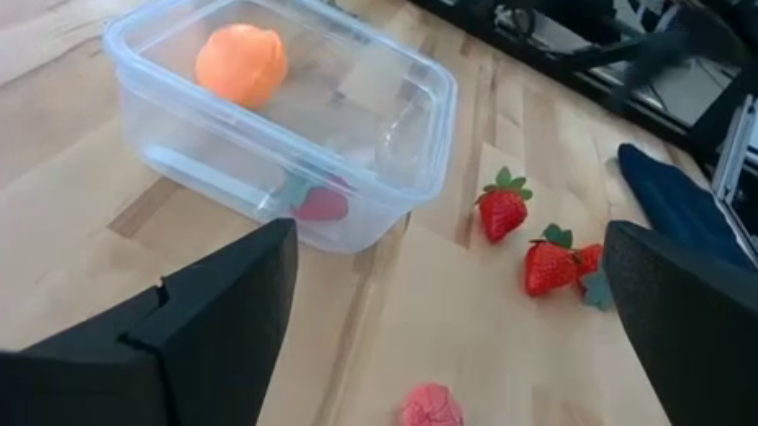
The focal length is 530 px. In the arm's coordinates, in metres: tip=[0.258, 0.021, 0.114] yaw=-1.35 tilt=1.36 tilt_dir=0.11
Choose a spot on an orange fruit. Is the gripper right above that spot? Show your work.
Orange fruit: pixel (239, 64)
Going straight down, the gripper lands: below the picture
Error right in the picture ≈ -0.074 m
Error up in the picture ≈ 0.208 m
Picture right, in the arm's axes = (cos(yaw), sin(yaw)) = (cos(-1.35), sin(-1.35)) = (0.219, -0.976)
Picture up, in the arm's axes = (-sin(yaw), cos(yaw)) = (0.976, 0.219)
Move = error right × picture right + error up × picture up = -0.074 × (0.219, -0.976) + 0.208 × (0.976, 0.219) = (0.187, 0.118) m
Goal = tip + move = (0.258, 0.021) + (0.187, 0.118) = (0.445, 0.139) m
Distance to move = √(0.187² + 0.118²) = 0.221 m
Lined up (within 0.02 m)? 0.221 ≥ 0.02, so no
